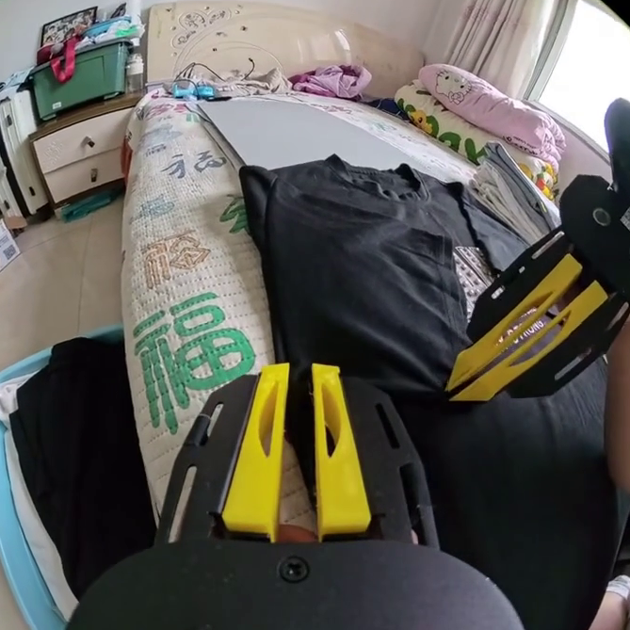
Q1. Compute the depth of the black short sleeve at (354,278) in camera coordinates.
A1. 8.9 inches

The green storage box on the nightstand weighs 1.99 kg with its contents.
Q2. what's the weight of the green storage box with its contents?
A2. It weighs 1.99 kg with its contents.

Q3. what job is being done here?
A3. Someone seems to be folding dark clothes on a bed using hand-held grippers.

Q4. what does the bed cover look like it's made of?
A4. It looks like quilted fabric.

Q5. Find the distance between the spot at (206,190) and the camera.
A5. 13.4 inches

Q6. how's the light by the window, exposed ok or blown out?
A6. Blown out to white

